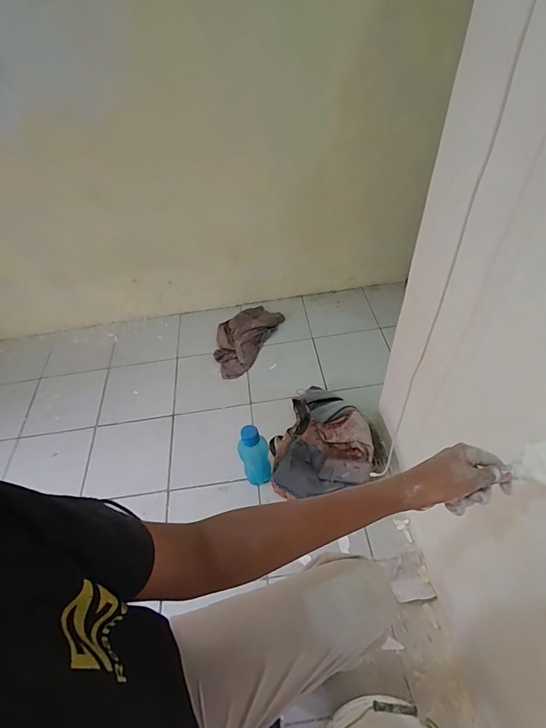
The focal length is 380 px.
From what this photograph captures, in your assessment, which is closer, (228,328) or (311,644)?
(311,644)

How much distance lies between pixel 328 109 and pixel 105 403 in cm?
137.3

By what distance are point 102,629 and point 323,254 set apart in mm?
1700

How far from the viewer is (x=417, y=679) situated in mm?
923

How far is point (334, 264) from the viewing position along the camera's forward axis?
6.078 feet

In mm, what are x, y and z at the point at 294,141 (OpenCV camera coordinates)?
(69, -704, 1206)

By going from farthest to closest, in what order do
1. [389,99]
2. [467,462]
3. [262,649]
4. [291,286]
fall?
[291,286] → [389,99] → [262,649] → [467,462]

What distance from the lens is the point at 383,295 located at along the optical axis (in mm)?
1880

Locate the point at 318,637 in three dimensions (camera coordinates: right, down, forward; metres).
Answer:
(0.062, 0.369, 0.514)

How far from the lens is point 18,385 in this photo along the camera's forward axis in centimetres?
184.6

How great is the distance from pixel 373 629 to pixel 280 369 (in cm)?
116.5

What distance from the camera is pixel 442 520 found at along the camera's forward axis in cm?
110.6

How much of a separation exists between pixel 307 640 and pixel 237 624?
98 mm

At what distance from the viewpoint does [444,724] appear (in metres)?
0.872

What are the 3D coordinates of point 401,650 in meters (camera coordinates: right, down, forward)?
(0.324, 0.723, 0.960)

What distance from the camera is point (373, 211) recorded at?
1.648m

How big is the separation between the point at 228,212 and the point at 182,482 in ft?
3.344

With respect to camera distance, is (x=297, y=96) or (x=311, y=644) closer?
(x=311, y=644)

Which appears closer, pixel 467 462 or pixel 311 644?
pixel 467 462

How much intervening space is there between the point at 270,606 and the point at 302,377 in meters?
1.084

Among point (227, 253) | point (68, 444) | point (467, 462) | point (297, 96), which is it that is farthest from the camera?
point (227, 253)

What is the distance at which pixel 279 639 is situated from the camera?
511mm

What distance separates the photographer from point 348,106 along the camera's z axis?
45.82 inches
